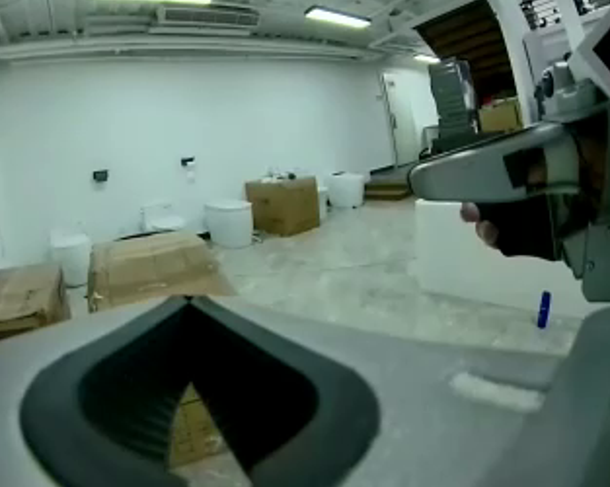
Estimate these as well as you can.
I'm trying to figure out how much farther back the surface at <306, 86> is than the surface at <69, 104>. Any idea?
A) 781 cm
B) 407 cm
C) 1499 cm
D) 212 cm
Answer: D
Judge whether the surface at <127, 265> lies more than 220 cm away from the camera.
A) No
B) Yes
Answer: A
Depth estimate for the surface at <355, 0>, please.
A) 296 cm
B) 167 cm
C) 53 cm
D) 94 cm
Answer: A
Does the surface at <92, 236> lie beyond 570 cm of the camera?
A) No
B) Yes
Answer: A
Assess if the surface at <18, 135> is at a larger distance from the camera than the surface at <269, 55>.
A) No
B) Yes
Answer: A
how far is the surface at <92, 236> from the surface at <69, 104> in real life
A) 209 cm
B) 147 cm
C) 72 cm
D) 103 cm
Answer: B
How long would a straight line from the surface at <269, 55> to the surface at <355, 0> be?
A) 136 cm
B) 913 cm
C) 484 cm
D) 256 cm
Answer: A
